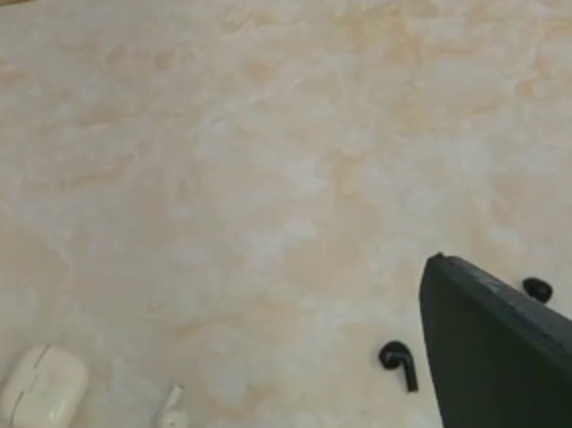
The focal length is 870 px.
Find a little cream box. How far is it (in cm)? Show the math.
Position in the image: (41, 391)
Edges: (8, 374), (77, 409)
Span in the image = √((77 - 8)² + (409 - 374)²) = 77 px
True span ≈ 4.6 cm
Depth = focal length · true span / span in the image = 870 · 4.6 / 77 = 52.0 cm
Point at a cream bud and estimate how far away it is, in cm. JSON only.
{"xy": [173, 413], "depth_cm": 50.1}
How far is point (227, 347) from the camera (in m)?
0.527
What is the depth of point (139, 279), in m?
0.559
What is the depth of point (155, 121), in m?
0.631
